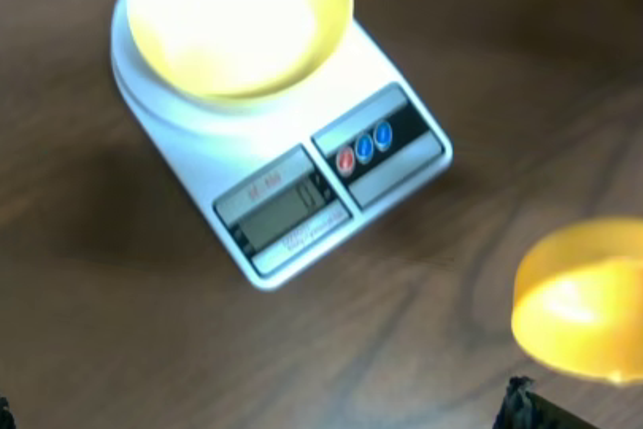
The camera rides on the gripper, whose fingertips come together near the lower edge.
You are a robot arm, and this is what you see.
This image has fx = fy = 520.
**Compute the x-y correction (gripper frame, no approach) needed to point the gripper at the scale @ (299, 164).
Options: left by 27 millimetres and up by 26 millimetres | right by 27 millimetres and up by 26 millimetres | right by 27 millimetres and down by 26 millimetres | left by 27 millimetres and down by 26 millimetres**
right by 27 millimetres and down by 26 millimetres

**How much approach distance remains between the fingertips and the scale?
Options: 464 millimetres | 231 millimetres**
231 millimetres

